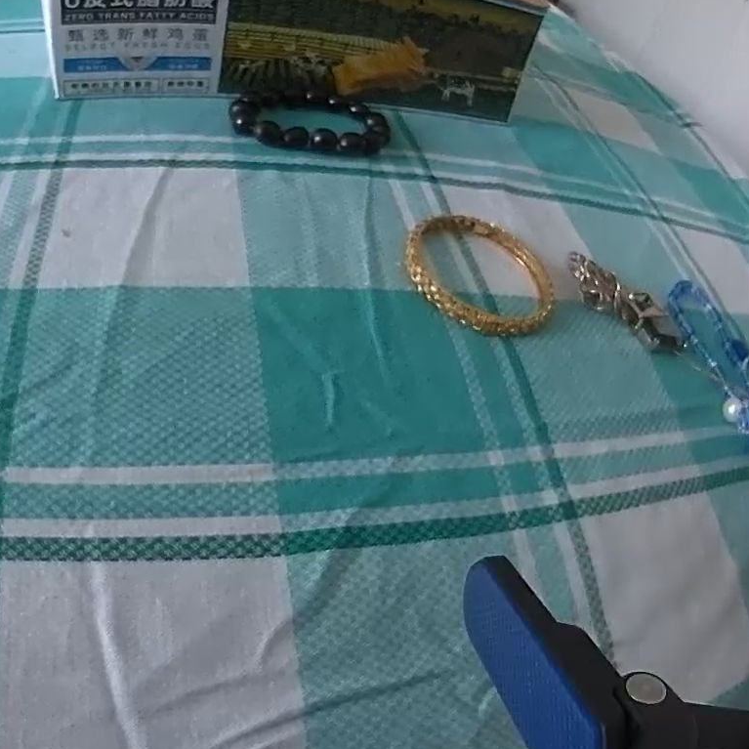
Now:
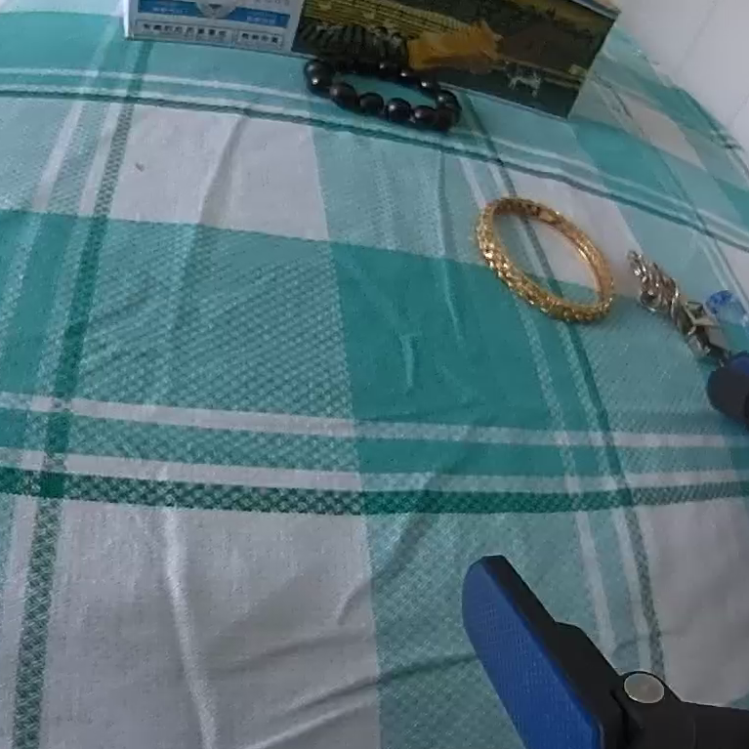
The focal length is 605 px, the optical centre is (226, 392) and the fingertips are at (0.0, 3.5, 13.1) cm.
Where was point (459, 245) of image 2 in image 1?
[386, 273]
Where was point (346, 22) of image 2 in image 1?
[268, 57]
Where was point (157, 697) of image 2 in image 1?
[92, 737]
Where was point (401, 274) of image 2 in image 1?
[323, 312]
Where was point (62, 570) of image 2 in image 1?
[3, 625]
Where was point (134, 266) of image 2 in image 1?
[59, 334]
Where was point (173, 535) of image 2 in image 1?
[100, 588]
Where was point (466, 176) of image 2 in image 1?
[395, 199]
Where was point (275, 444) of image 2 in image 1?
[195, 495]
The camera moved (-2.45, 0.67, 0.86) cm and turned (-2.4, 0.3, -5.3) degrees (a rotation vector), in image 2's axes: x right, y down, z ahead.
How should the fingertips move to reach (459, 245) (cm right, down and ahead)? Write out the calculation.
In image 1: (386, 273)
Lens distortion: too large to triangulate
Depth by eye ≈ 21.5 cm
Right of the camera ≈ 8.9 cm
Down from the camera ≈ -5.6 cm
From the fingertips = (right, down, depth) − fingertips = (8.9, -5.6, 21.5) − (0.0, 3.5, 13.1) = (8.9, -9.1, 8.4) cm
Between the fingers? no
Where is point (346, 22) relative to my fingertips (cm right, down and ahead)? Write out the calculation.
In image 1: (268, 57)
Lens distortion: too large to triangulate
Depth by eye ≈ 26.4 cm
Right of the camera ≈ 6.2 cm
Down from the camera ≈ -19.0 cm
From the fingertips = (right, down, depth) − fingertips = (6.2, -19.0, 26.4) − (0.0, 3.5, 13.1) = (6.2, -22.5, 13.3) cm
Between the fingers? no
